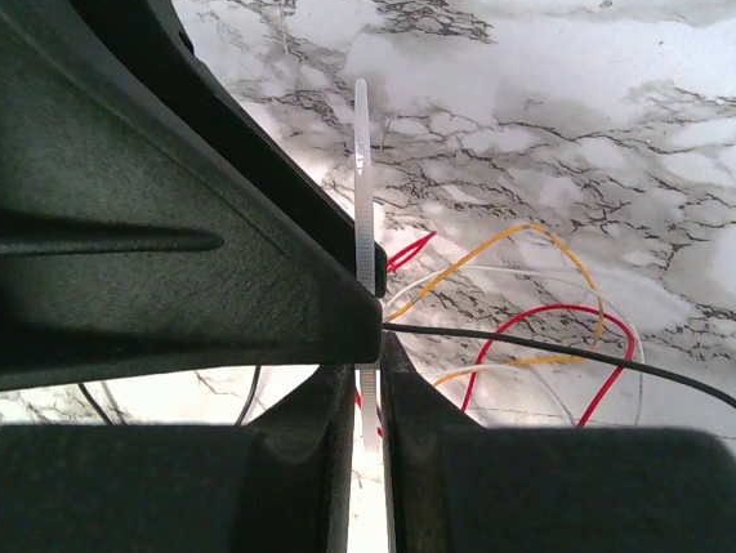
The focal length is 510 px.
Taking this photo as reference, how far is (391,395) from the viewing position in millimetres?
97

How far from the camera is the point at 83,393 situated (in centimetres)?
29.1

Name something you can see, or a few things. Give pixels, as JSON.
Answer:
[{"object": "white zip tie", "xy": [364, 165]}]

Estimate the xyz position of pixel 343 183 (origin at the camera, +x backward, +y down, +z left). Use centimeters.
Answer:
(-26.8, -4.9, 1.3)

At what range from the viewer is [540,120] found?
0.791 ft

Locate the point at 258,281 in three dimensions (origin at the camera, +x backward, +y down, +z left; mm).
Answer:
(-92, 1, 20)

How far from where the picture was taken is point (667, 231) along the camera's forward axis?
0.21 m

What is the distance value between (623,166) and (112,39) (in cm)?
20.5

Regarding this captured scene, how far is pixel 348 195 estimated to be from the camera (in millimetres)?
265

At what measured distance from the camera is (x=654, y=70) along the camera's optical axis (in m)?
0.23

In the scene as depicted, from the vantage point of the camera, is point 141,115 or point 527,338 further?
point 527,338

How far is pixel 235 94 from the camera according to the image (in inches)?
11.94

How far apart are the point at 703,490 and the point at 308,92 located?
28.7cm

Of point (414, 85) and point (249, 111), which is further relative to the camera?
point (249, 111)

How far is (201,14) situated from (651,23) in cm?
26.1

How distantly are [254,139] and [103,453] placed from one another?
4.01 inches

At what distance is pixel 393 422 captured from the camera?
8.4 cm

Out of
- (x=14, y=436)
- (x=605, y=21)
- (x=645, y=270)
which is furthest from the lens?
(x=605, y=21)
